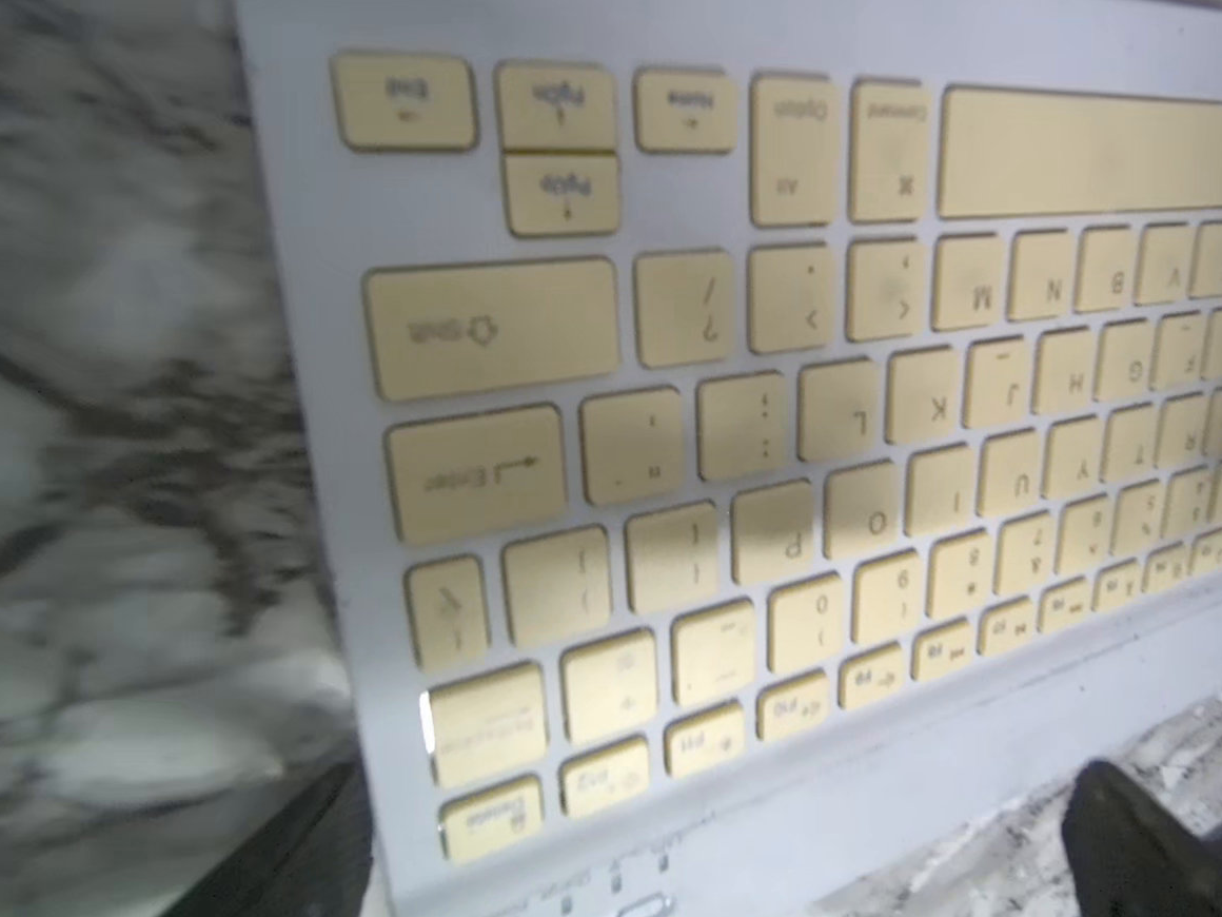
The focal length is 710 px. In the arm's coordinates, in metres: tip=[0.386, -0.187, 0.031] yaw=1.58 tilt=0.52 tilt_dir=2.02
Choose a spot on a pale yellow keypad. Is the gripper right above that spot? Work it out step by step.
Pale yellow keypad: at (402, 94)
Going straight down, the gripper lands at: (661, 723)
Offset right in the picture ≈ -0.028 m
Offset up in the picture ≈ 0.083 m
Picture right, in the arm's axes = (cos(yaw), sin(yaw)) = (cos(1.58), sin(1.58)) = (-0.009, 1.000)
Picture up, in the arm's axes = (-sin(yaw), cos(yaw)) = (-1.000, -0.009)
Move = offset right × picture right + offset up × picture up = -0.028 × (-0.009, 1.000) + 0.083 × (-1.000, -0.009) = (-0.083, -0.029) m
Target = tip + move = (0.386, -0.187) + (-0.083, -0.029) = (0.303, -0.216) m
Distance to move = √((-0.083)² + (-0.029)²) = 0.088 m
Lined up (within 0.02 m)? 0.088 ≥ 0.02, so no
